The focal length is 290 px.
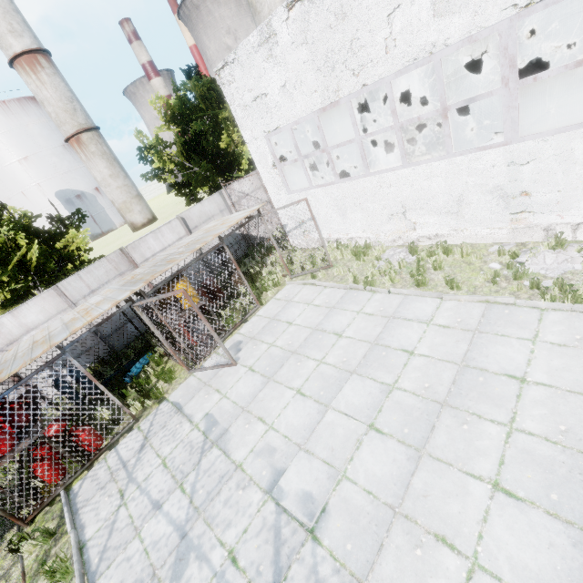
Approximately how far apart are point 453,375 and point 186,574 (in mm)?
5843

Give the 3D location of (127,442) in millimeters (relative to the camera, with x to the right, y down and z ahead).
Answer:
(-4483, 4133, 7992)

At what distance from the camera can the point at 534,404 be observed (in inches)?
188

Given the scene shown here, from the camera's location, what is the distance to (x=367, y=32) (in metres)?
7.50

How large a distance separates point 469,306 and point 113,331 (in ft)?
44.5

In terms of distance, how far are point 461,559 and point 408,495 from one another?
2.94ft

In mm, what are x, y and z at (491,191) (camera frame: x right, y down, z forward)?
(5447, -2717, 7941)

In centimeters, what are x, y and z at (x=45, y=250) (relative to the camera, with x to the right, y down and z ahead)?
(-979, -161, 1158)

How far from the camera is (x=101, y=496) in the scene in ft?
22.4

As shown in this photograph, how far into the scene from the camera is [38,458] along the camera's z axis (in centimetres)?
748

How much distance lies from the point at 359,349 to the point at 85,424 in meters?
8.88

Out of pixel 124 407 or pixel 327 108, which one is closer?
pixel 124 407

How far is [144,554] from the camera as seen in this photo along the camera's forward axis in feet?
17.5

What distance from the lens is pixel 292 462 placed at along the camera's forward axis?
18.4 ft

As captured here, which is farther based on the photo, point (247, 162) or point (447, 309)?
point (247, 162)

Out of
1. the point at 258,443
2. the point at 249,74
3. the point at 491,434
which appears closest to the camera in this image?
the point at 491,434

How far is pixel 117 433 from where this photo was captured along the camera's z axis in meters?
8.50

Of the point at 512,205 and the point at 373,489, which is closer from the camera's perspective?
the point at 373,489

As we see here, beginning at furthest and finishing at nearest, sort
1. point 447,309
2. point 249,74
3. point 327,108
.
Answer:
1. point 249,74
2. point 327,108
3. point 447,309

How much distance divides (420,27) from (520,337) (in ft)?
24.0

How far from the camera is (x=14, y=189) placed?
71688 millimetres

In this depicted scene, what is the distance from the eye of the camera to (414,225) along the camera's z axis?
32.8 ft

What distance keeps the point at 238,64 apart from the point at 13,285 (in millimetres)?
12170
